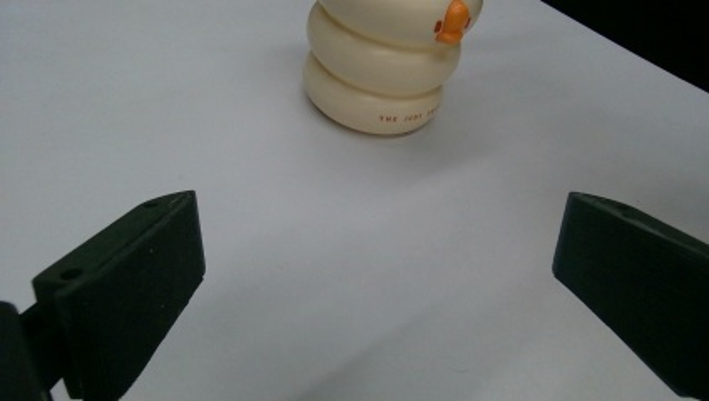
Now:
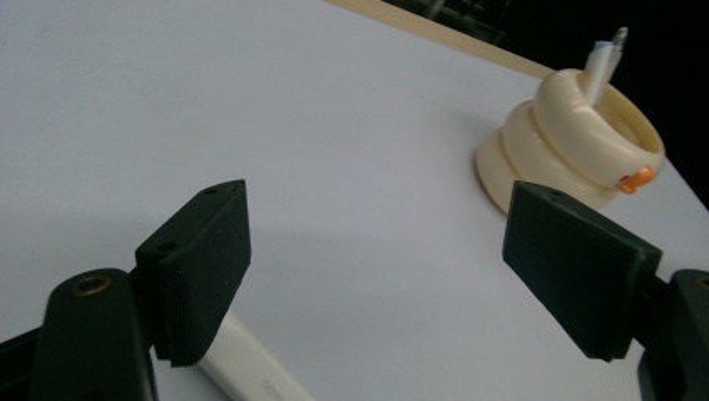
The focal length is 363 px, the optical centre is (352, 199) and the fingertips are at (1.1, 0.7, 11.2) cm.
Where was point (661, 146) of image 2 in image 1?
out of view
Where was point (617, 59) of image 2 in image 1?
out of view
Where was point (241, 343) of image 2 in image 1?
out of view
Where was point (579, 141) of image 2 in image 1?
[382, 13]
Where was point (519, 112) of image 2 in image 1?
[315, 21]
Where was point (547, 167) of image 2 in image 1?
[370, 59]
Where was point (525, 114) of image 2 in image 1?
[322, 18]
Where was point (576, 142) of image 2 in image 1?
[380, 17]
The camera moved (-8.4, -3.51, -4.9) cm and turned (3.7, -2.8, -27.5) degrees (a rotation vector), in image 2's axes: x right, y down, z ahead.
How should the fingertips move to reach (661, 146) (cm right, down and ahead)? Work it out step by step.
Same point in image 1: out of view, so can't triangulate
Depth ≈ 25.4 cm
Right of the camera ≈ 21.9 cm
Down from the camera ≈ -3.8 cm
Offset = (right, down, depth) − fingertips = (21.9, -3.8, 25.4) − (1.1, 0.7, 11.2) = (20.8, -4.5, 14.2) cm
Is that point where the fingertips would close? no
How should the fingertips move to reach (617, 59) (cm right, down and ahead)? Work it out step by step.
Same point in image 1: out of view, so can't triangulate
Depth ≈ 26.2 cm
Right of the camera ≈ 19.4 cm
Down from the camera ≈ -10.3 cm
Offset = (right, down, depth) − fingertips = (19.4, -10.3, 26.2) − (1.1, 0.7, 11.2) = (18.3, -11.0, 15.0) cm
Is that point where the fingertips would close? no
